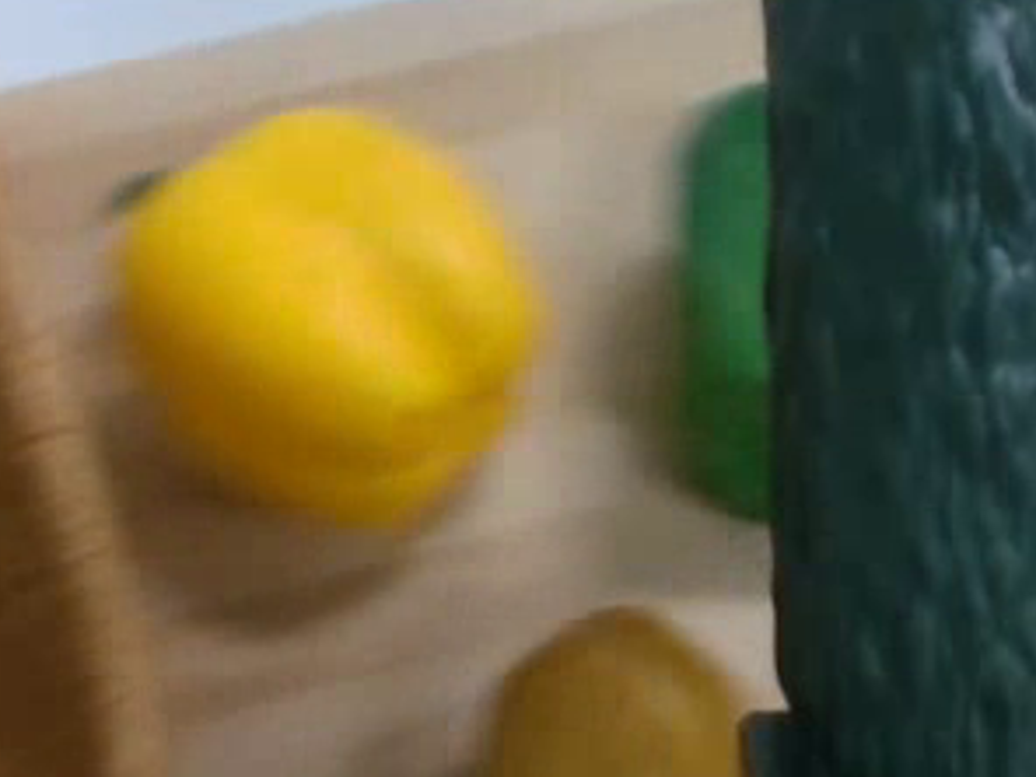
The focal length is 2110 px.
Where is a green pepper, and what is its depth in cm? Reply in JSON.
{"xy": [715, 295], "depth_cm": 41.7}
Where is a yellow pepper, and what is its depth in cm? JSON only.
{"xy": [323, 309], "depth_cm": 39.7}
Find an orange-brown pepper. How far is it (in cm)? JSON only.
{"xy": [603, 747], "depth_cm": 37.3}
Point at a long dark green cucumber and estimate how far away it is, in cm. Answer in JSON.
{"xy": [936, 281], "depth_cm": 15.3}
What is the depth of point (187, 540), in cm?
44.4
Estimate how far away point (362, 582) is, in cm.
44.0
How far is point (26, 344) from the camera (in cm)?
39.0
